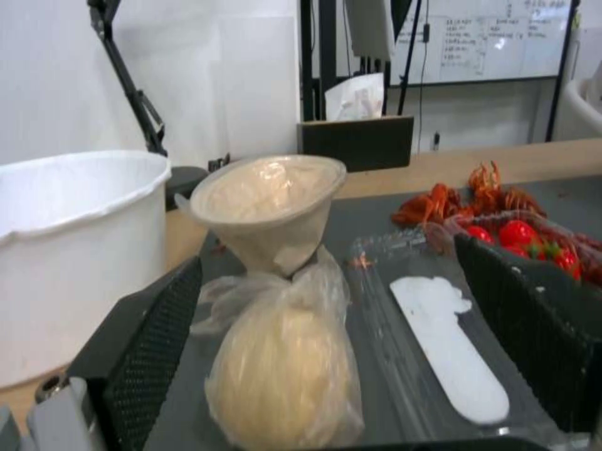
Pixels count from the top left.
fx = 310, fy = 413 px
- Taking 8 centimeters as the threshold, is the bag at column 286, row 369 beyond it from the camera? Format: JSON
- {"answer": true}
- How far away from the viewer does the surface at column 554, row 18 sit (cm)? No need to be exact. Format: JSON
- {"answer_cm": 240}
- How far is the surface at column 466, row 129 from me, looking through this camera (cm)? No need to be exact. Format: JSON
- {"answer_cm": 277}
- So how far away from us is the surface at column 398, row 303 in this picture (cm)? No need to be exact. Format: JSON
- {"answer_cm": 26}
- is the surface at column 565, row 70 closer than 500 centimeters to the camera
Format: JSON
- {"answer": true}
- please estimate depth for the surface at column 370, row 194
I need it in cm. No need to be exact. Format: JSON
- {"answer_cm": 51}
